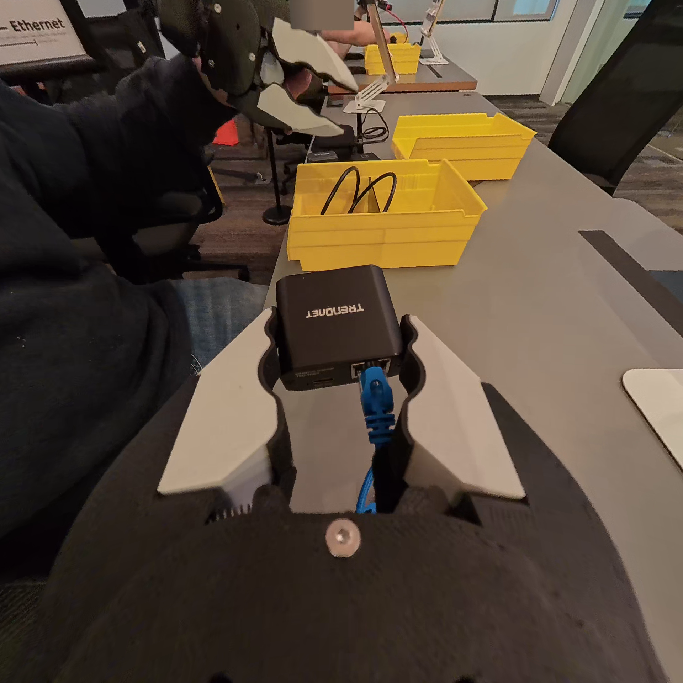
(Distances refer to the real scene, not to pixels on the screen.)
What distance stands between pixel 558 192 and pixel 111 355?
90.6 cm

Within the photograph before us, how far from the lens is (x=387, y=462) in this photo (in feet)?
0.340

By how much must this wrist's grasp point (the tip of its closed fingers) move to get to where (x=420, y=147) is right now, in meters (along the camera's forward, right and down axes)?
(0.515, 0.183, -0.437)

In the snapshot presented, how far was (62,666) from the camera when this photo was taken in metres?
0.040

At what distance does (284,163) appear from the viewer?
2.514 metres

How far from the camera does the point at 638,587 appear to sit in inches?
8.72

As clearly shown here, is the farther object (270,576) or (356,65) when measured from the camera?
(356,65)

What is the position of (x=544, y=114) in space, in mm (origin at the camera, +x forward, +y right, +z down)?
(3609, 2556, -2861)

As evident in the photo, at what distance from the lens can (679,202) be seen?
6.722ft

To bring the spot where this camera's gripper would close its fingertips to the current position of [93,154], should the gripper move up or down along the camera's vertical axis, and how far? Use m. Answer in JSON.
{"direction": "up", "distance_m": 0.218}

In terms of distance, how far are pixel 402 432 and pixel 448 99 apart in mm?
1788

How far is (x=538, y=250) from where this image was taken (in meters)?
0.520

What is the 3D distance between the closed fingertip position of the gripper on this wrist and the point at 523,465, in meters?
0.105

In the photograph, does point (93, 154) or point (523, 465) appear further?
point (93, 154)

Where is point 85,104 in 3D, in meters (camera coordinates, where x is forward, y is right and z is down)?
(0.345, -0.308, -0.286)

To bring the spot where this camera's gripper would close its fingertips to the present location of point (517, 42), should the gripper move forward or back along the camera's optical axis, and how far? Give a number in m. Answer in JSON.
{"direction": "forward", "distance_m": 3.510}

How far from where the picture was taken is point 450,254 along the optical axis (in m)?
0.466

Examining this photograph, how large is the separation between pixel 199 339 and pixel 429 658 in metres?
0.407

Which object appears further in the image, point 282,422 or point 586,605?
point 282,422

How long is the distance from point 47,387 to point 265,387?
23.8 centimetres

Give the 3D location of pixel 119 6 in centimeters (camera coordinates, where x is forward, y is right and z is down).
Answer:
(296.4, -229.5, -346.8)

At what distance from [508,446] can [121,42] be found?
5.376 ft

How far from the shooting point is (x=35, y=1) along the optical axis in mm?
449

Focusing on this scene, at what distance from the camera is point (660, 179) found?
2.302 m

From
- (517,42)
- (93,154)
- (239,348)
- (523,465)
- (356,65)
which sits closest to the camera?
(523,465)

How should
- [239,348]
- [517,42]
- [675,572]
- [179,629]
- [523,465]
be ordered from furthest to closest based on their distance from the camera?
[517,42]
[675,572]
[239,348]
[523,465]
[179,629]

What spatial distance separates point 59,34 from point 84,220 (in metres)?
0.378
